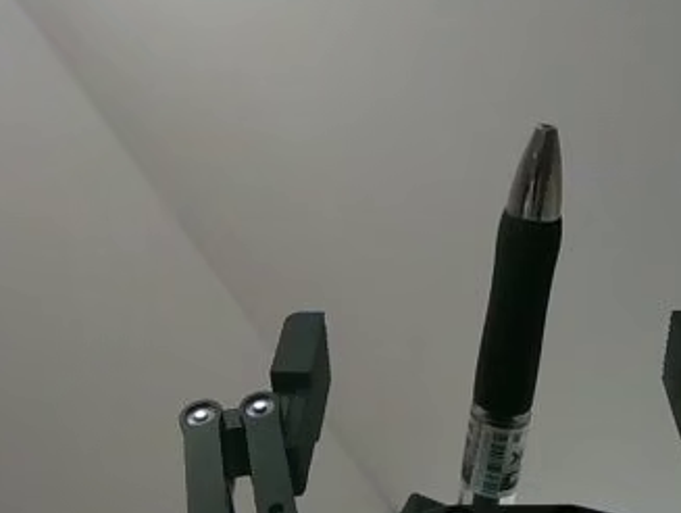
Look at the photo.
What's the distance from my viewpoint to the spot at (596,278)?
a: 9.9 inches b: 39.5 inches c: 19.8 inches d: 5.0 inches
c
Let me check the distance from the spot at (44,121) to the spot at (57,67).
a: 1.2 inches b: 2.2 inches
b
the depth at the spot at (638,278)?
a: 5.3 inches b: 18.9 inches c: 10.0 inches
b
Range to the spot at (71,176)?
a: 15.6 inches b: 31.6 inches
b
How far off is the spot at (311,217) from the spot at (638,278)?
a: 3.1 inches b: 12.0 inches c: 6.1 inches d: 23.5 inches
b
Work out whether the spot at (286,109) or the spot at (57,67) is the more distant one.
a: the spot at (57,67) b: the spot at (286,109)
a
